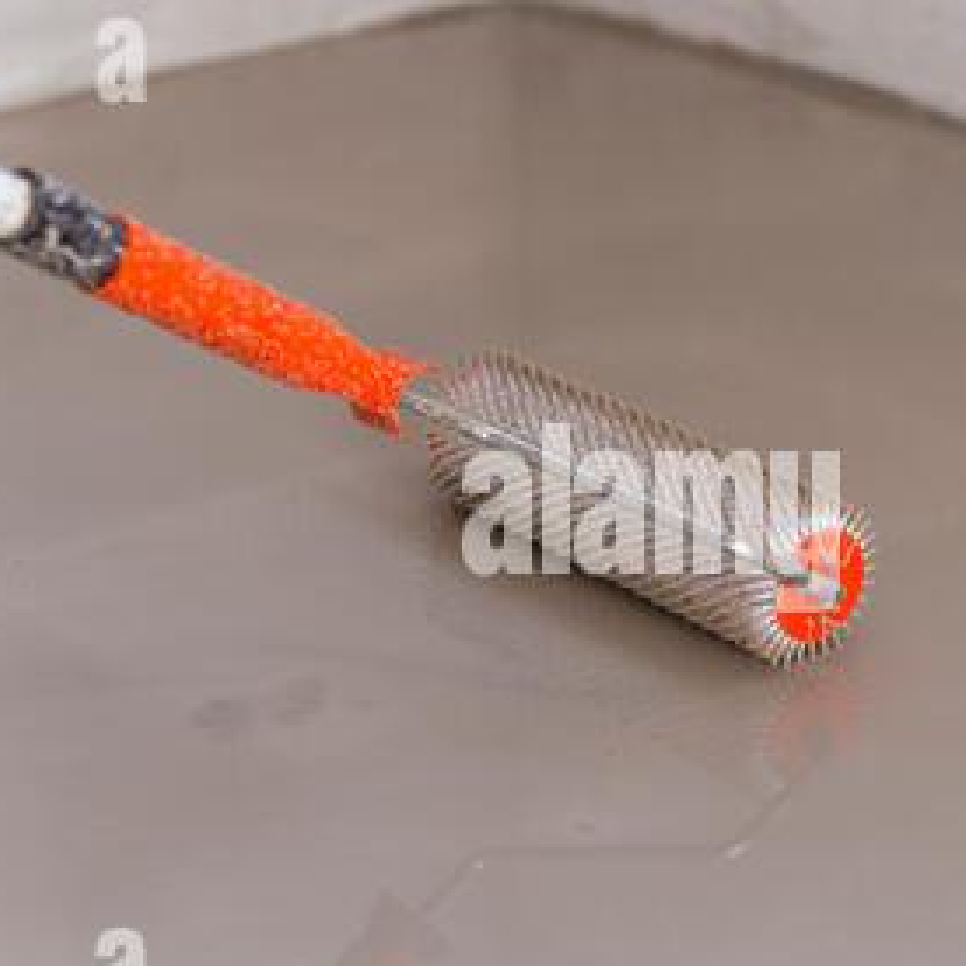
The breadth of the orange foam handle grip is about 0.1 feet.
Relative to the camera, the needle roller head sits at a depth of 4.7 feet.
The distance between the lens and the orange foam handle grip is 4.5 feet.
